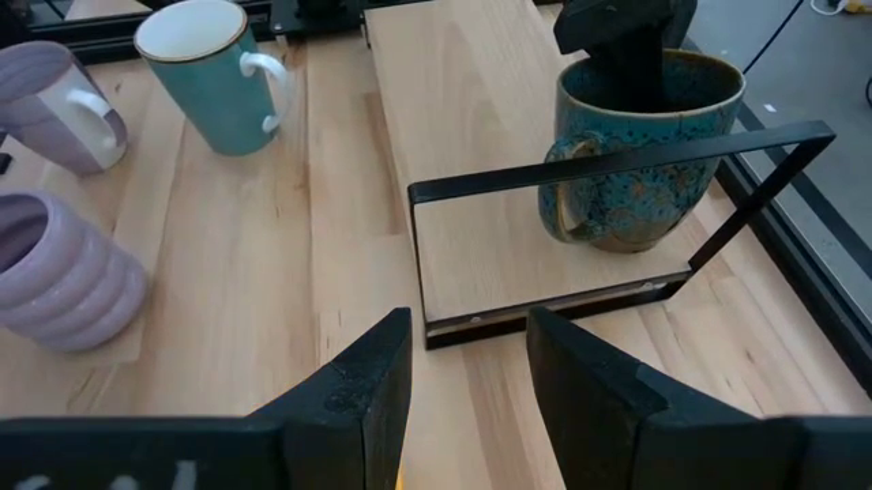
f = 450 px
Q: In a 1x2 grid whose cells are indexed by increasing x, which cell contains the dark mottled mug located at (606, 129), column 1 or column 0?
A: column 1
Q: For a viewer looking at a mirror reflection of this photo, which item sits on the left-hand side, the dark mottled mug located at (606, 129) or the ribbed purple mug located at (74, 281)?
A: the dark mottled mug
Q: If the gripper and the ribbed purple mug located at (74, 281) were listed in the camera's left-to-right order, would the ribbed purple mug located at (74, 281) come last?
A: no
